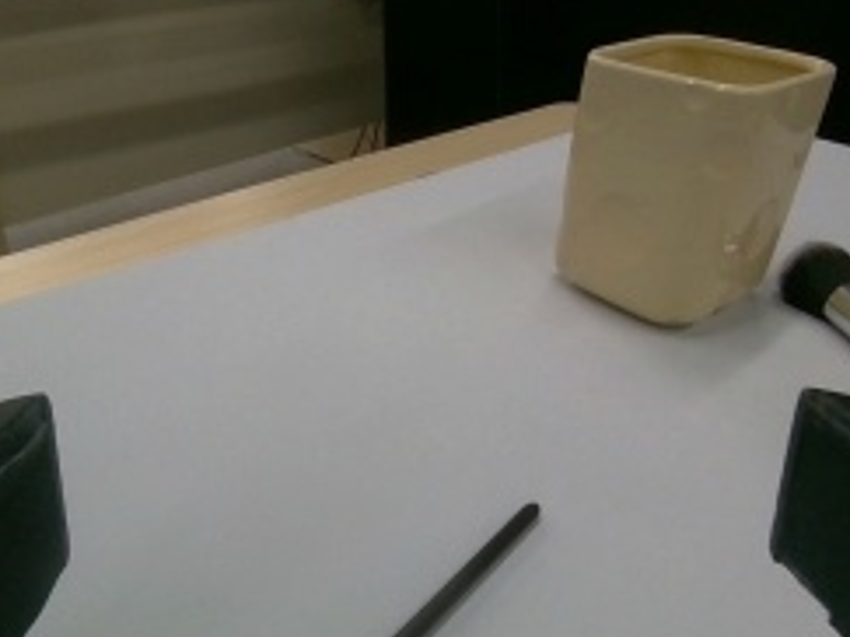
Input: What is the longest measurement of the cup at (701, 103)?
A: 13.5 cm
B: 6.5 cm
C: 3.1 cm
Output: A
Input: Does the cup at (701, 103) measure wider than 13 cm across?
A: No
B: Yes
Output: A
